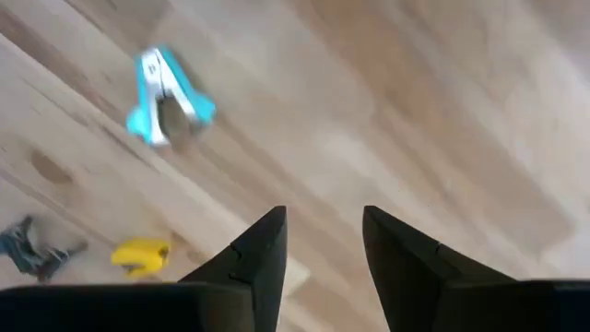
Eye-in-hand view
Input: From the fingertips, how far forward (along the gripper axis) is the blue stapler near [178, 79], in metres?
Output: 0.092 m from the fingertips.
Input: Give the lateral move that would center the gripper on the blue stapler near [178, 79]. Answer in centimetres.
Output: Probably 8.5 cm left.
